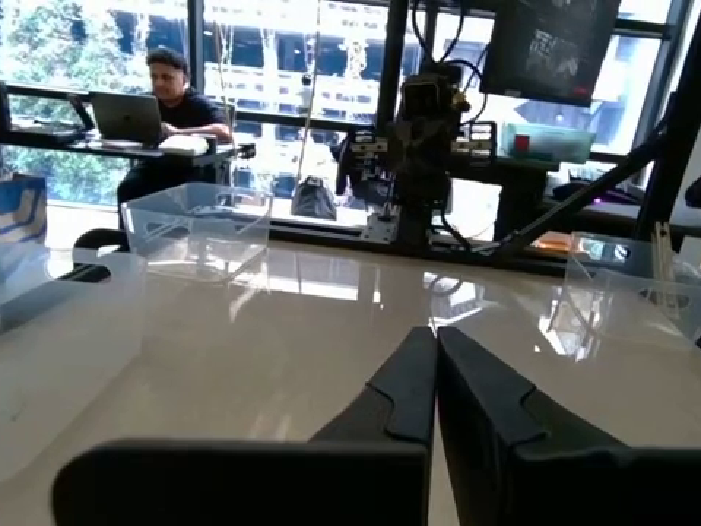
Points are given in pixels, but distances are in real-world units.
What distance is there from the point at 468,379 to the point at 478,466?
1.3cm

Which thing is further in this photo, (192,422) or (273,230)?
(273,230)

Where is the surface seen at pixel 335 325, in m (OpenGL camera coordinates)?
(-0.015, -0.066, -0.506)

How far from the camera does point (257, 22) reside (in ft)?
10.012

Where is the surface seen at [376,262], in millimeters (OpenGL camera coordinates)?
(39, 1, -705)

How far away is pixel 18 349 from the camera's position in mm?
410

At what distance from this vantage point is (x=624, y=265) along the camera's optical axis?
683 millimetres

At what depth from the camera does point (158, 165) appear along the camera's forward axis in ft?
6.939

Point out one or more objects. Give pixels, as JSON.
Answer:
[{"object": "windows", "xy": [273, 59]}]

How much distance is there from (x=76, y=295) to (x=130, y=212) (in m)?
0.150

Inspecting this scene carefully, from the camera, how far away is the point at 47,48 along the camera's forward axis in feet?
10.443

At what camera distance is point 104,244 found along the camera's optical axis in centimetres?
62.5

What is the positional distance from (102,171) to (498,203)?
110.30 inches

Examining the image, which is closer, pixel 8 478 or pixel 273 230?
pixel 8 478

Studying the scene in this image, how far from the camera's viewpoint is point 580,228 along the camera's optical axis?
2.667ft

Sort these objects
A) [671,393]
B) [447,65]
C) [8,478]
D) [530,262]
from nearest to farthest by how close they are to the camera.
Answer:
[8,478] → [671,393] → [447,65] → [530,262]

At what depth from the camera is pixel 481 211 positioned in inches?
42.66

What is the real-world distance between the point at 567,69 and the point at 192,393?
121.0 centimetres
